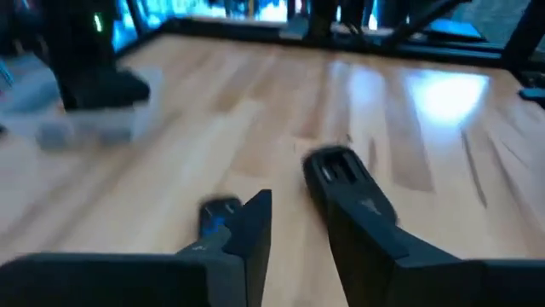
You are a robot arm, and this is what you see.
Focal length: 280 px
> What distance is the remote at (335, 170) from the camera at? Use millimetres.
277 mm
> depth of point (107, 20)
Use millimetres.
291 mm
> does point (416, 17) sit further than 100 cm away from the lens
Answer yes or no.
no
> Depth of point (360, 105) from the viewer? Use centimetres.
42.0 cm
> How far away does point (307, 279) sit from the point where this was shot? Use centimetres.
22.5 cm
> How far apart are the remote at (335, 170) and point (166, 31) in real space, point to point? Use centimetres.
59.5 cm
